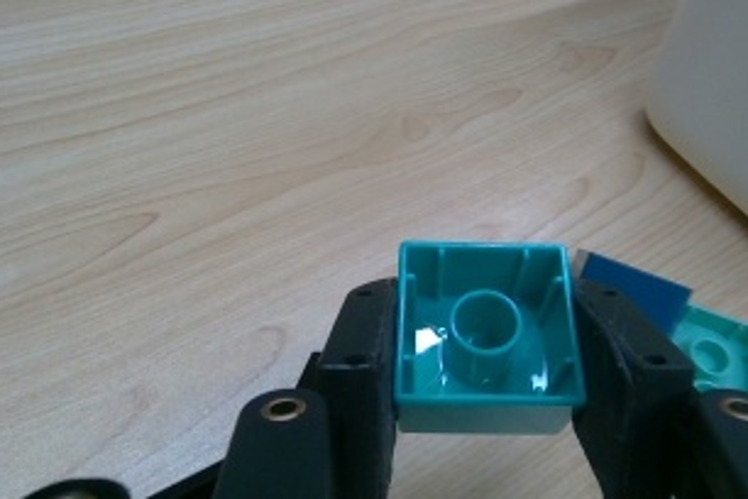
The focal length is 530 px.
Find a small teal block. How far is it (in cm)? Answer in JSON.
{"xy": [487, 353], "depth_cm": 8.9}
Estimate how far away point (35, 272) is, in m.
0.167
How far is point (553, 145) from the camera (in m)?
0.227
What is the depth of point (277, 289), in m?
0.174
